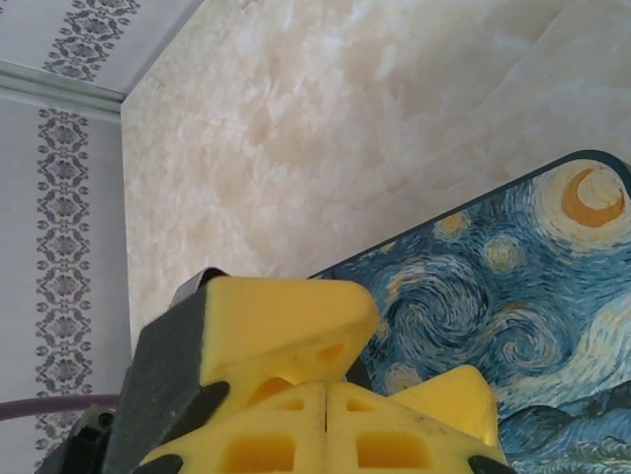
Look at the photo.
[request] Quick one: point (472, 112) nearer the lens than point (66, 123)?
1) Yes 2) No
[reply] 1
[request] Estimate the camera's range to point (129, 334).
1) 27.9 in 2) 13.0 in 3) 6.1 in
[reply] 1
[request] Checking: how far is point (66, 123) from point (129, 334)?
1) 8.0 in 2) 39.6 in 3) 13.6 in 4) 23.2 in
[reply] 3
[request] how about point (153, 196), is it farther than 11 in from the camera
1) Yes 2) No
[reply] 1
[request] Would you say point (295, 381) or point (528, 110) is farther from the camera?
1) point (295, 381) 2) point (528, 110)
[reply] 2
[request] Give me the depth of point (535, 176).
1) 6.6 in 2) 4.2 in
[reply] 1
